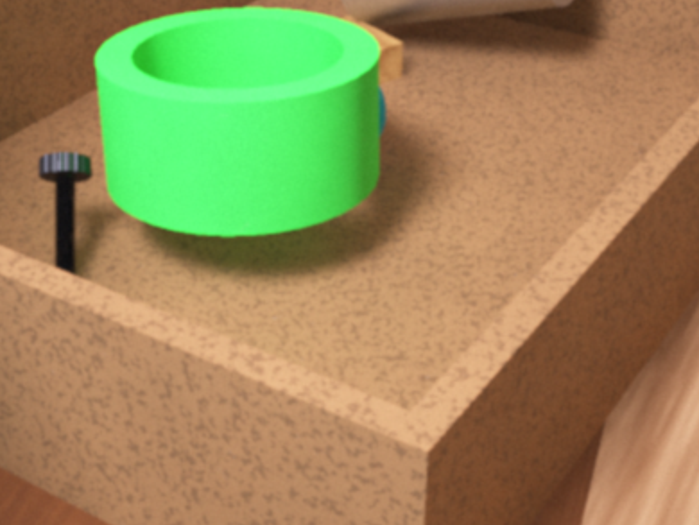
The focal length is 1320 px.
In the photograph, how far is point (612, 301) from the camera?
0.386m

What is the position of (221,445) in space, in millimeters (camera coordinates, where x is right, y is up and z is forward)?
(-32, -46, 332)

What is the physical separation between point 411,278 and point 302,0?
0.271m

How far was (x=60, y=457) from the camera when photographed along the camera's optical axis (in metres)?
0.376

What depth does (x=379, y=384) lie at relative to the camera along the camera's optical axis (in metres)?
0.428

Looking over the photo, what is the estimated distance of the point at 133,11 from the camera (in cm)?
61.6

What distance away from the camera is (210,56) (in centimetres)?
50.4

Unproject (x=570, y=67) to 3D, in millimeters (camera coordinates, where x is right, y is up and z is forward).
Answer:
(105, 93, 633)

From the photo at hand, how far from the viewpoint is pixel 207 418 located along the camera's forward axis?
0.330 m

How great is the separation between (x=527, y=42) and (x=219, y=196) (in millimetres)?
271

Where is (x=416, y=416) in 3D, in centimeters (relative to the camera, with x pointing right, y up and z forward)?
(1.5, -3.5, 30.3)

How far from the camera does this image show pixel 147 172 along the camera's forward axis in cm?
44.4

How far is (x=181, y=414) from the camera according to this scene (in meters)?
0.335

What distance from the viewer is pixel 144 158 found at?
1.450ft
